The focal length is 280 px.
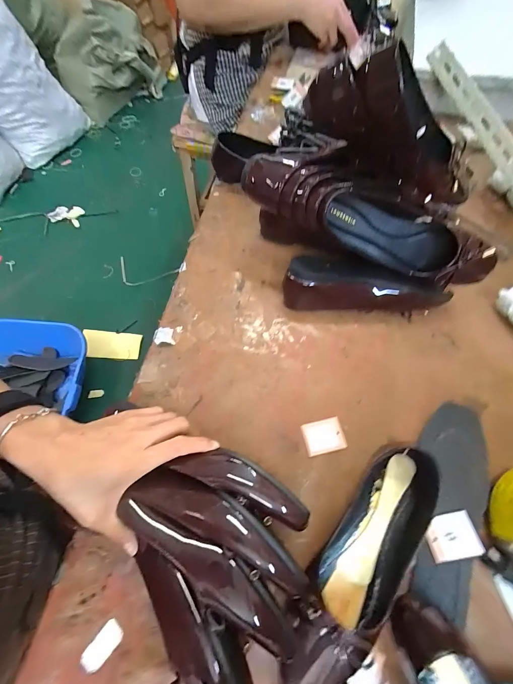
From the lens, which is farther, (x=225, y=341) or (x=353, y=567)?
(x=225, y=341)

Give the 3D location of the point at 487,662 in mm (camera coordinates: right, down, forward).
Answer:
(230, 320, 280)

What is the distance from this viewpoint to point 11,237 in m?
1.427

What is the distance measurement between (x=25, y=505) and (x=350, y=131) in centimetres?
67.8

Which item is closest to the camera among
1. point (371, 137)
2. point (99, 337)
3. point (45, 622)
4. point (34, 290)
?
point (45, 622)

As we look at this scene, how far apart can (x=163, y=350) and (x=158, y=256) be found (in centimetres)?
154.8

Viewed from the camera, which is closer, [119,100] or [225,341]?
[225,341]

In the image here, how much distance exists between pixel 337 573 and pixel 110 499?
0.249 m

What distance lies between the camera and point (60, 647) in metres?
0.282

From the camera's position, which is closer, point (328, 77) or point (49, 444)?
point (49, 444)

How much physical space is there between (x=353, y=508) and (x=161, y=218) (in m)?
1.711

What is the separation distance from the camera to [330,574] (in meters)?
0.303

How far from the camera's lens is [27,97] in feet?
4.684

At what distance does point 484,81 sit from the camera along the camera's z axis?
0.581 meters

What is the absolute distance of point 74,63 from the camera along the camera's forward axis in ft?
5.139

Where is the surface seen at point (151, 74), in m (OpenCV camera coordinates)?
(-0.646, -1.644, 1.729)

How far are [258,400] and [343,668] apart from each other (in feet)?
0.872

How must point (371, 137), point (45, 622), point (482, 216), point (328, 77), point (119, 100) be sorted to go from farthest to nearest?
point (119, 100)
point (482, 216)
point (371, 137)
point (328, 77)
point (45, 622)

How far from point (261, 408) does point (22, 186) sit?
2.087 m

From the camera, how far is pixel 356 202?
0.370 metres

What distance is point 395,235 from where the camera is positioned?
395 millimetres

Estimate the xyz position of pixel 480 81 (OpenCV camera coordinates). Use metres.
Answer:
(0.464, -0.540, 0.582)

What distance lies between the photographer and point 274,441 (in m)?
0.368
